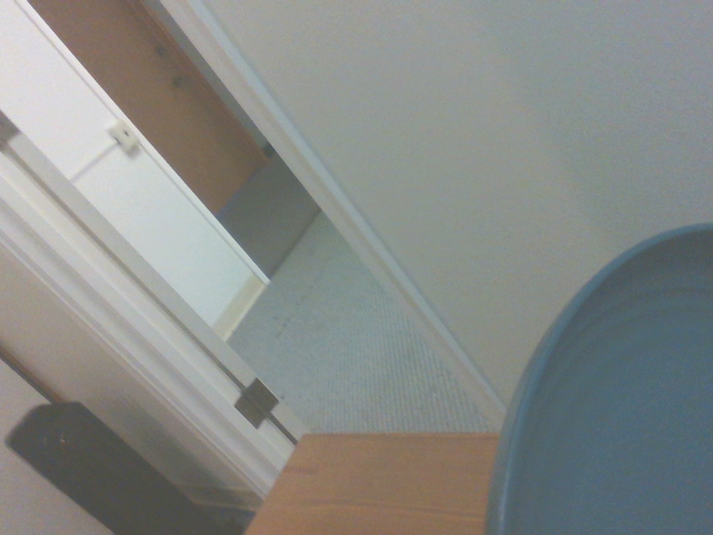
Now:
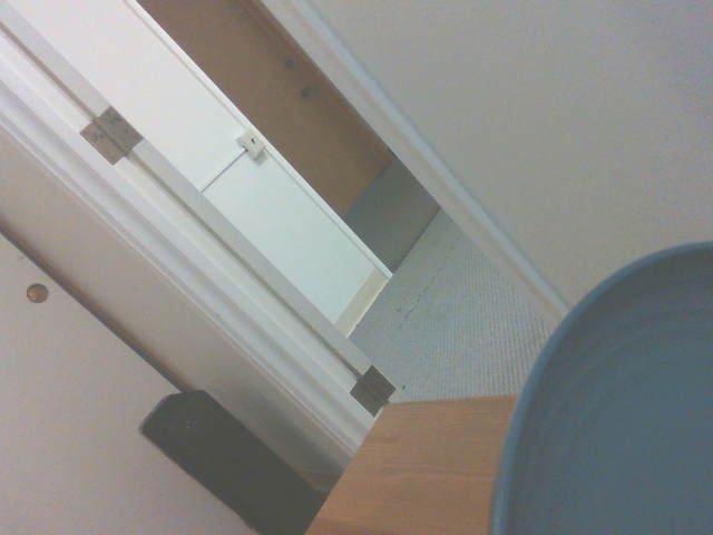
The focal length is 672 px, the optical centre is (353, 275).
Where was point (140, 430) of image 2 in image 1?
[7, 442]
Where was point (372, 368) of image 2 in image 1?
[257, 380]
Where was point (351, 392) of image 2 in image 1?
[235, 405]
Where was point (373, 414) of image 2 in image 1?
[256, 426]
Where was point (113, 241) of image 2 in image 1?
out of view
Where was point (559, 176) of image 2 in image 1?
[459, 228]
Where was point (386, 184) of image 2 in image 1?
[262, 188]
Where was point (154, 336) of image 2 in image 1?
[22, 343]
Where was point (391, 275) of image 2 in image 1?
[268, 281]
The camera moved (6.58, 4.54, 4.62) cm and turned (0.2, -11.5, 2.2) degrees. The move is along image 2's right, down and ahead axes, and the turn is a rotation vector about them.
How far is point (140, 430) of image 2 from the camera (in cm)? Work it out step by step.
Match in image 1: (7, 442)
Lens distortion: small
With the camera's turn undone = (7, 442) rotated by (-0.2, 11.5, -2.2) degrees = (169, 442)
Disparity in x = 169 - 140 = 29 px
Pixels from centre = 169 - 353 = -184 px
Depth = (focal length * move right - pixels from centre * move ahead) / disparity = (672 * 6.58 - (-184) * 4.62) / 29 = (4421.76 - (-850.08)) / 29 = 5271.84 / 29 = 181.8 cm
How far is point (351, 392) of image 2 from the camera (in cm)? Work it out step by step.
Match in image 1: (235, 405)
Lens distortion: small
With the camera's turn undone = (235, 405) rotated by (-0.2, 11.5, -2.2) degrees = (376, 407)
Disparity in x = 376 - 351 = 25 px
Pixels from centre = 376 - 353 = 23 px
Depth = (focal length * move right - pixels from centre * move ahead) / disparity = (672 * 6.58 - 23 * 4.62) / 25 = (4421.76 - 106.26) / 25 = 4315.5 / 25 = 172.6 cm
